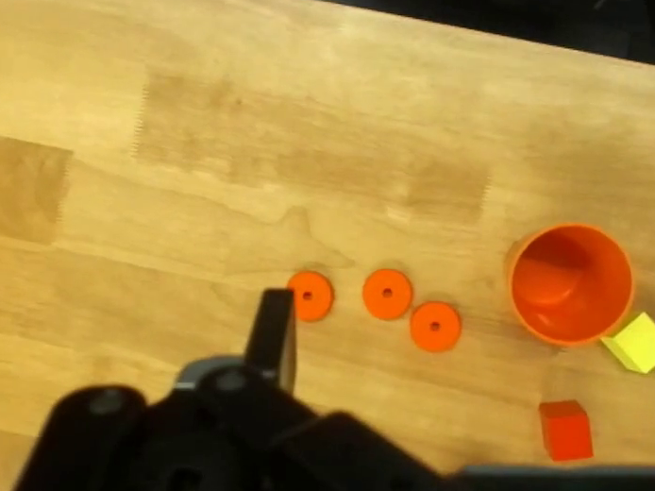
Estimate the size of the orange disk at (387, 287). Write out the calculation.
Physical size ≈ 3.8 cm
Edge pixels: (387, 269), (387, 319)
Apparent size = 319 − 269 = 50 px
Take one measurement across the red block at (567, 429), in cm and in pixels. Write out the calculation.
Physical size ≈ 3.2 cm
Edge pixels: (543, 433), (589, 427)
Apparent size = √((589 − 543)² + (433 − 427)²) = 46 px
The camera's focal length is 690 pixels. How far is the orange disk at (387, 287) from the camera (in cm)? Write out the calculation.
Depth = focal length × physical size / apparent size = 690 × 3.8 / 50 = 52.4 cm
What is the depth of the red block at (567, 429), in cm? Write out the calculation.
Depth = focal length × physical size / apparent size = 690 × 3.2 / 46 = 48.0 cm
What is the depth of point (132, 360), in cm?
54.0
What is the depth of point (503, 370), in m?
0.523
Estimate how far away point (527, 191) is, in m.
0.515
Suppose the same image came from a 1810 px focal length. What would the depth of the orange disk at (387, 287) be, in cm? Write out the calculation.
Depth = focal length × physical size / apparent size = 1810 × 3.8 / 50 = 137.6 cm
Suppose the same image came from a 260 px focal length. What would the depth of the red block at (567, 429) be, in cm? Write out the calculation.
Depth = focal length × physical size / apparent size = 260 × 3.2 / 46 = 18.1 cm
